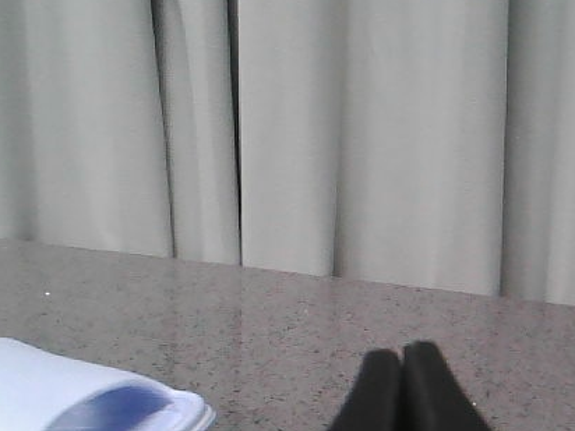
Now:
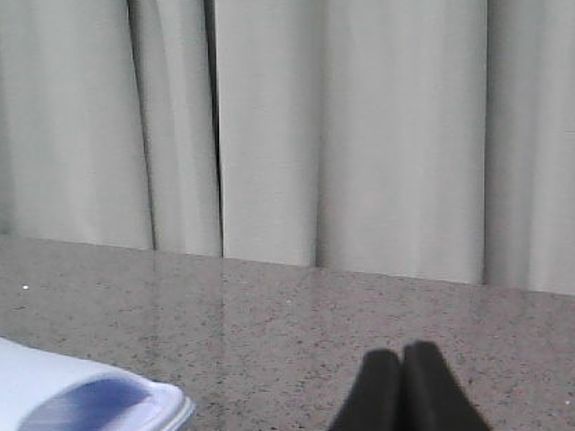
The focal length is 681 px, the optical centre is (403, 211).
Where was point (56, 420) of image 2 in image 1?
[79, 426]
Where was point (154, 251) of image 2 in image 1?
[173, 259]
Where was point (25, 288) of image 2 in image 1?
[47, 294]
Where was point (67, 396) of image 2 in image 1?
[91, 403]
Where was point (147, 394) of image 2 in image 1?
[168, 401]
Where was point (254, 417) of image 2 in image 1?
[272, 426]
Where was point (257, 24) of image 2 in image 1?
[278, 35]
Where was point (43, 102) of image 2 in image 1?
[68, 111]
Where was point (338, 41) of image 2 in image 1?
[358, 52]
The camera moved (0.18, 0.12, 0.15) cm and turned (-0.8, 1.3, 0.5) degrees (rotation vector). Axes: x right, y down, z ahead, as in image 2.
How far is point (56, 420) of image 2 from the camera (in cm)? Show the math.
Match in image 1: (79, 426)
Lens distortion: small
With the camera's turn undone = (79, 426) rotated by (0.8, -1.3, -0.5) degrees = (63, 421)
Disparity in x = 63 − 56 = 7 px, too small to triangulate
Estimated depth ≈ 28.1 cm
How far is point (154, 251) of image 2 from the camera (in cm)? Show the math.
Match in image 1: (173, 259)
Lens distortion: small
With the camera's turn undone = (173, 259) rotated by (0.8, -1.3, -0.5) degrees = (156, 252)
Disparity in x = 156 − 154 = 2 px, too small to triangulate
Estimated depth ≈ 70.4 cm
